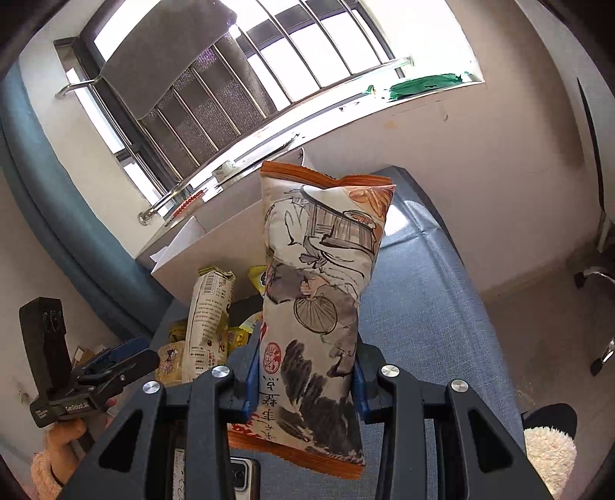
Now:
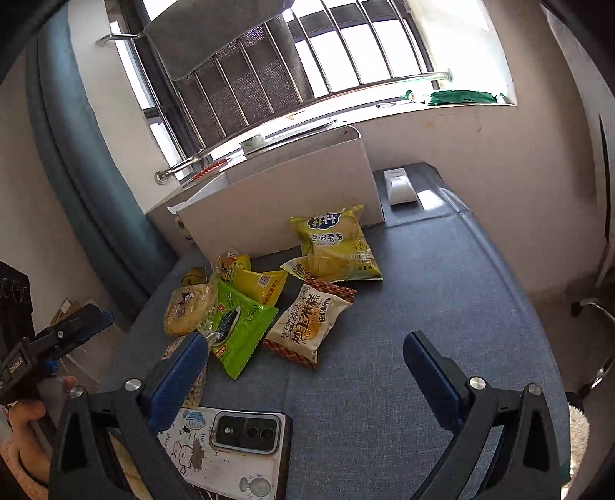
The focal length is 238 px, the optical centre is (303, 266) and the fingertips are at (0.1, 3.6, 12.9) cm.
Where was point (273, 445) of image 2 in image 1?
[244, 484]
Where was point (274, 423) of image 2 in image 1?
[244, 467]
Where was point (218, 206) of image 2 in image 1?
[192, 259]
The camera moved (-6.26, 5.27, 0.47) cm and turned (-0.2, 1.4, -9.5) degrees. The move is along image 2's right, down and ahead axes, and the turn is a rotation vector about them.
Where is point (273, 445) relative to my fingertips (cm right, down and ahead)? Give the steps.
Match in image 1: (244, 484)
Lens distortion: too large to triangulate
Depth ~ 12.6 cm
Right of the camera ~ -2.0 cm
Down from the camera ~ 12.1 cm
From the fingertips = (right, down, depth) - fingertips = (-2.0, 12.1, 12.6) - (0.1, 3.6, 12.9) = (-2.1, 8.5, -0.3) cm
Between the fingers? no
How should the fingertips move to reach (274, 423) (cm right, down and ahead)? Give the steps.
Match in image 1: (244, 467)
Lens distortion: too large to triangulate
Depth ~ 14.0 cm
Right of the camera ~ -2.0 cm
Down from the camera ~ 11.1 cm
From the fingertips = (right, down, depth) - fingertips = (-2.0, 11.1, 14.0) - (0.1, 3.6, 12.9) = (-2.1, 7.5, 1.1) cm
Between the fingers? no
